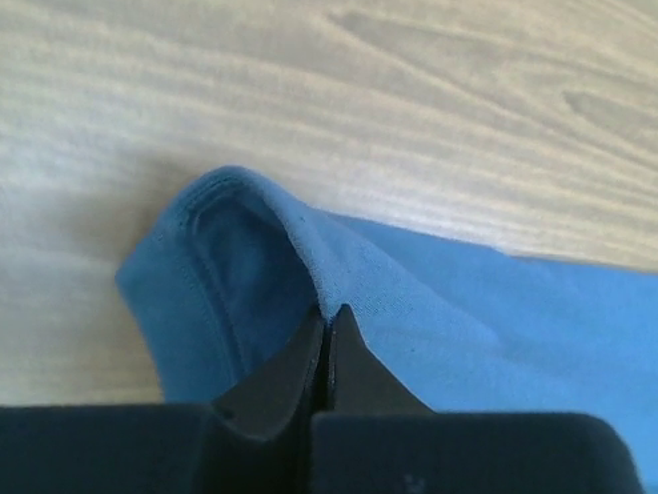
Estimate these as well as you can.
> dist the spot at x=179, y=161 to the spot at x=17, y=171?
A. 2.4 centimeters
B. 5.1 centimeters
B. 5.1 centimeters
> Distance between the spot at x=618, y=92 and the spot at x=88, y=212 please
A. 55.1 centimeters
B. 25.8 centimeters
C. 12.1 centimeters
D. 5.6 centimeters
B. 25.8 centimeters
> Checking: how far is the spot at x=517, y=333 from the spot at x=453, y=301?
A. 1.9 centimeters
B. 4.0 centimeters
B. 4.0 centimeters
